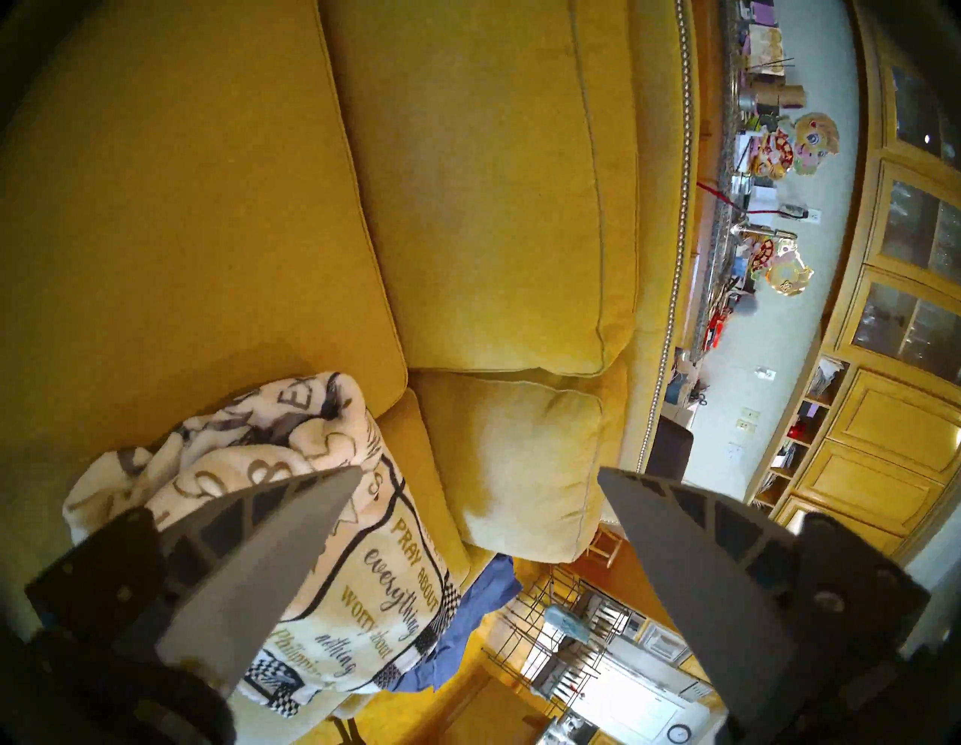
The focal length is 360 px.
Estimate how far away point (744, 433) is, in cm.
214.2
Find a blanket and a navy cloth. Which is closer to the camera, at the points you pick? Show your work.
Blanket: at (375, 603), depth ≈ 48.1 cm
Navy cloth: at (495, 585), depth ≈ 271.6 cm
Depths: 48.1 < 271.6
Closer to the camera: blanket
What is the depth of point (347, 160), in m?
0.39
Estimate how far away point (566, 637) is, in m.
3.10
